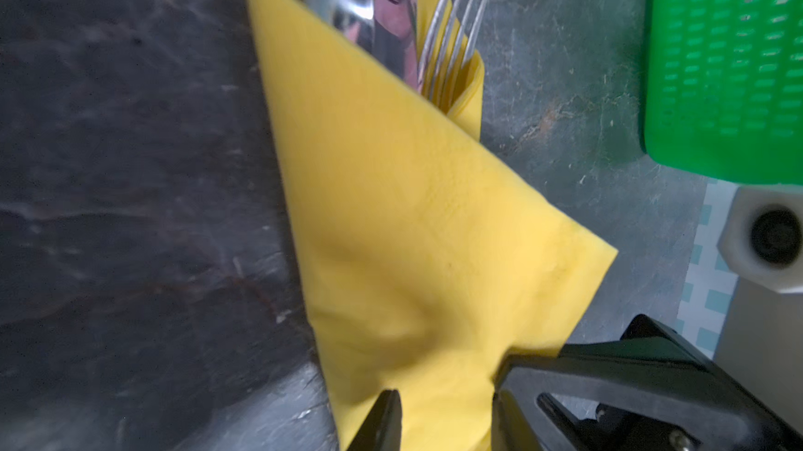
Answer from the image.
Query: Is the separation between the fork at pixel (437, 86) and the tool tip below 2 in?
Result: No.
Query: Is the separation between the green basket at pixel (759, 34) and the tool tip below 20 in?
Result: Yes.
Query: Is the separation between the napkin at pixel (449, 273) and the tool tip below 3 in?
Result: Yes.
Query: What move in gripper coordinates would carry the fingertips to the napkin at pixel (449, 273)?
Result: Right 0.1 in, up 1.2 in and forward 0.9 in.
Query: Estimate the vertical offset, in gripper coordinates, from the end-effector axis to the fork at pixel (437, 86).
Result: Up 3.2 in.
